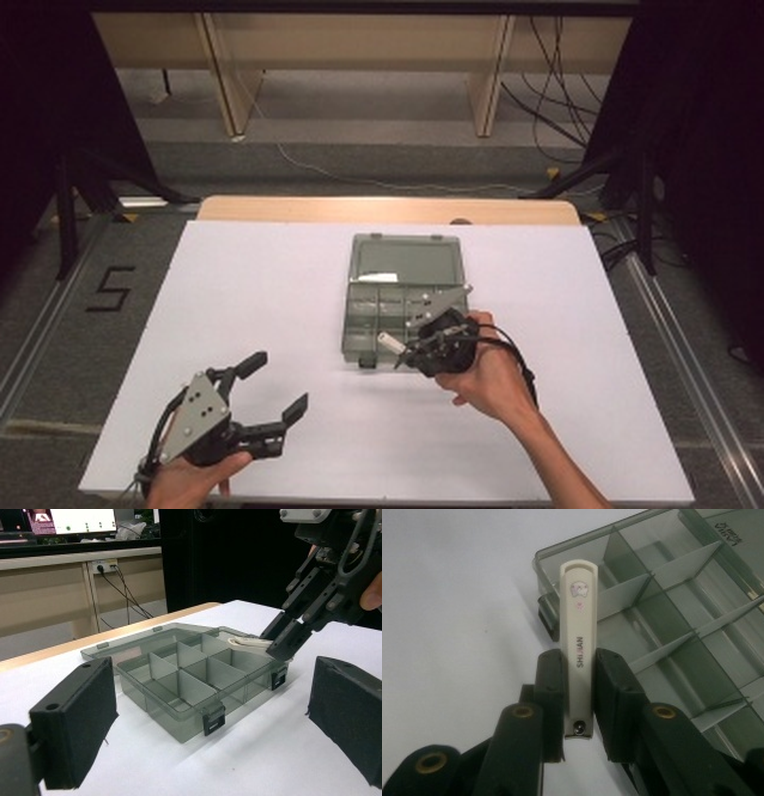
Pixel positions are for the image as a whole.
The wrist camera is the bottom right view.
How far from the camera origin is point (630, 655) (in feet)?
0.649

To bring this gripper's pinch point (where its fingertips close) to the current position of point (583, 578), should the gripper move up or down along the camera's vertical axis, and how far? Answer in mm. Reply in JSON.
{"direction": "up", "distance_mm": 31}

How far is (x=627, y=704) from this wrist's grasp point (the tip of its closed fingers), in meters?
0.044

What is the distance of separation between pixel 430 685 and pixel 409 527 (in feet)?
0.495

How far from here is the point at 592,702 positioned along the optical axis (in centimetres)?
9.1

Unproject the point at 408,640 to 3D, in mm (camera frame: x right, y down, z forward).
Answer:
(-123, -9, 185)

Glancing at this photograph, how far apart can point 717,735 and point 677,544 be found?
15.7 centimetres

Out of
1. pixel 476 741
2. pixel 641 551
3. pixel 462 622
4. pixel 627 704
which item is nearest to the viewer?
pixel 627 704

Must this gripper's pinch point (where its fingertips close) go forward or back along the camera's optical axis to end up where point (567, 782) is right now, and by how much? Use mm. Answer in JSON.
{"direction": "forward", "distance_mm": 50}

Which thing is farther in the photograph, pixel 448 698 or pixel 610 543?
pixel 610 543

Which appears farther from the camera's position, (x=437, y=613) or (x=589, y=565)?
(x=437, y=613)

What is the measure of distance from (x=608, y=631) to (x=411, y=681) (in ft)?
0.486

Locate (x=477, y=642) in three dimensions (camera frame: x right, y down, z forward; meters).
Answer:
(-0.071, -0.008, 0.190)

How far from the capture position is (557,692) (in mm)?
72

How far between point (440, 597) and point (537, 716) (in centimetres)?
17.6

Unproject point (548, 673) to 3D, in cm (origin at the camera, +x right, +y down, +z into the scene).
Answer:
(-0.8, 0.7, 8.2)

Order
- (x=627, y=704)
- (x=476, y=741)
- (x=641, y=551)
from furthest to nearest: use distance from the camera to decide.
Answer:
(x=641, y=551)
(x=476, y=741)
(x=627, y=704)

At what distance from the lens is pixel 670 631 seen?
0.185 metres

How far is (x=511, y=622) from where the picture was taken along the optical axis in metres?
0.198

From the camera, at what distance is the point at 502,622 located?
19.8cm

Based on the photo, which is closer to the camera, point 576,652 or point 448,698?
point 576,652

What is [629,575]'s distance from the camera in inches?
7.81

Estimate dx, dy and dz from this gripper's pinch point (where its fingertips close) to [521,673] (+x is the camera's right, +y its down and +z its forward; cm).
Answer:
(-3.8, 0.8, 7.2)

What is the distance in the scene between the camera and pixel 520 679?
0.600 feet

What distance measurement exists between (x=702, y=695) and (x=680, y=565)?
0.092 meters

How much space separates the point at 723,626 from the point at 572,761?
0.157 m

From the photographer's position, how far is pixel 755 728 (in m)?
0.161
